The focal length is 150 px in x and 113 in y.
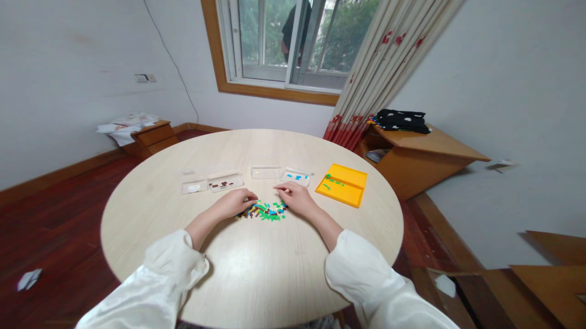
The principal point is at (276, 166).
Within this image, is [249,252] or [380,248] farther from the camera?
[380,248]

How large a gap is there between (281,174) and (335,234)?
0.267 m

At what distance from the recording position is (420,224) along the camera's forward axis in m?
1.193

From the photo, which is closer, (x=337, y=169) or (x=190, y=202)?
(x=190, y=202)

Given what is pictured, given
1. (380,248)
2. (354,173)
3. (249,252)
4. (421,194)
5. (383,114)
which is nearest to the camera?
(249,252)

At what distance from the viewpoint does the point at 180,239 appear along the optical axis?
0.770 ft

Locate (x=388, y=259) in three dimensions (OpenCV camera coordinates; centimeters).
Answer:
(23.1, 25.5, 30.1)

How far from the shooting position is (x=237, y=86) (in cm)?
161.5

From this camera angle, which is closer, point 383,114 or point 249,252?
point 249,252

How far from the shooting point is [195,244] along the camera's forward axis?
25.2 cm

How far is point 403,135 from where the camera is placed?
3.775 ft

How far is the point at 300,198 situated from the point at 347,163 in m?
0.355

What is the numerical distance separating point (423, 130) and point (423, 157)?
0.431 meters

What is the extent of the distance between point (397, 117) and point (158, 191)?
169.3 cm

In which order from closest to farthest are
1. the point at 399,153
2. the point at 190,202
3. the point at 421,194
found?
1. the point at 190,202
2. the point at 399,153
3. the point at 421,194

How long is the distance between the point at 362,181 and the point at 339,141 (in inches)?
56.06

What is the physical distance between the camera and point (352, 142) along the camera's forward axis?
1.755m

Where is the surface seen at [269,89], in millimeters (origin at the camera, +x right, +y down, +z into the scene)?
(-69, -1093, 1576)

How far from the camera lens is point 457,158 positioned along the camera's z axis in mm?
988

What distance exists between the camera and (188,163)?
0.516 metres

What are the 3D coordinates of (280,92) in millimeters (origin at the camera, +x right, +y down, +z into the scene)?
(58, -1062, 1591)

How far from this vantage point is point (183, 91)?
1.842m

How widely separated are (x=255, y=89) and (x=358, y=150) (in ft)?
5.017
